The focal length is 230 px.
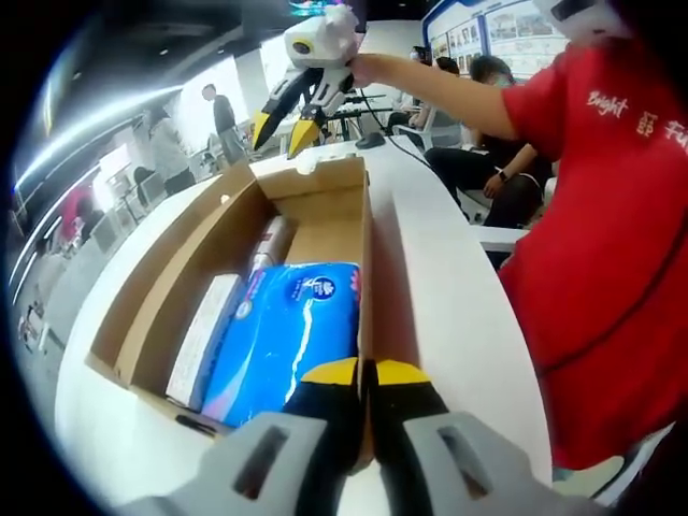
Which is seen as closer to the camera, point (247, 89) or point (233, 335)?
point (233, 335)

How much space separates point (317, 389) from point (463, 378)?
126 mm

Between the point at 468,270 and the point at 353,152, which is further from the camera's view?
the point at 353,152

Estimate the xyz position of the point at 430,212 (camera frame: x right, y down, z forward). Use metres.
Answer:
(0.102, -0.071, 0.312)

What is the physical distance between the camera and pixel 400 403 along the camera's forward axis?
0.07 meters

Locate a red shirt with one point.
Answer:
(607, 215)

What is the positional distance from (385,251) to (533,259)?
17.7 centimetres

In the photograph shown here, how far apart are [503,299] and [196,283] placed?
0.29m

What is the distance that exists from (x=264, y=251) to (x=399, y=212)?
193 mm

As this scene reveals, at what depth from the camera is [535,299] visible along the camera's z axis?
17.2 centimetres

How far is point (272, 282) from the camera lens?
16.4 centimetres

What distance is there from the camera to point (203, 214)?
0.983 feet

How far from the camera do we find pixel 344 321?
137mm

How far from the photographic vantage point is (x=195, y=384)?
0.334 ft

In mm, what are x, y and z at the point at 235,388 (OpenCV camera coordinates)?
(-74, 76, 104)

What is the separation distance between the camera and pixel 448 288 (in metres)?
0.21

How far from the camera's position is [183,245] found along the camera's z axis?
27.6 cm

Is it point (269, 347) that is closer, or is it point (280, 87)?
point (269, 347)
